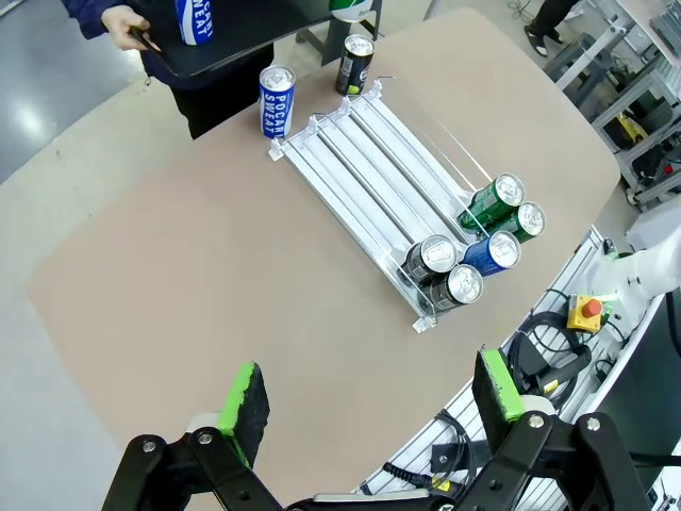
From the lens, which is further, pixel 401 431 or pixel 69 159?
pixel 69 159

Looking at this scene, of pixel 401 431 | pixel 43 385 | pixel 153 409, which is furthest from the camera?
pixel 43 385

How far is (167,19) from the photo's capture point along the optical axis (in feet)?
1.705

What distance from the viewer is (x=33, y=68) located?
148.9 centimetres

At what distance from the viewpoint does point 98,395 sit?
18.87 inches

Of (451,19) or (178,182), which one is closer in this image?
(178,182)

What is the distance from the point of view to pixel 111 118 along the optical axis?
4.902ft

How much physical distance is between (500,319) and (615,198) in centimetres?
197.1

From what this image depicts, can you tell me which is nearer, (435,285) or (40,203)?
(435,285)

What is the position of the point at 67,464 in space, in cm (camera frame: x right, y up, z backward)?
(-109.1, -82.1, -110.6)

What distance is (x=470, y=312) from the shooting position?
611 mm

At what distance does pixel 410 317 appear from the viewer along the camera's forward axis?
1.940ft

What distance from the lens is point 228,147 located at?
23.88 inches

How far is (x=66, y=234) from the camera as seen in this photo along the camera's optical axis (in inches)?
52.52

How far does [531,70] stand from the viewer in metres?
0.797

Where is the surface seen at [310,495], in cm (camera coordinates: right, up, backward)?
(-4.4, -35.0, -49.9)

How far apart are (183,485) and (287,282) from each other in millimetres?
479

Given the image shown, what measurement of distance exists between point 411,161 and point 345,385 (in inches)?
15.41

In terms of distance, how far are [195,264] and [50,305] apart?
264 mm

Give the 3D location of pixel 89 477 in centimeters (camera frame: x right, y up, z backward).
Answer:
(-98.7, -86.0, -111.6)

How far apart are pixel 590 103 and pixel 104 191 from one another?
9.454 feet

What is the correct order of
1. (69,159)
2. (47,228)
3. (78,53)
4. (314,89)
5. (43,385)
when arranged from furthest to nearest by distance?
(78,53) > (69,159) > (47,228) > (43,385) > (314,89)

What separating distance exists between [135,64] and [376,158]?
5.449 feet
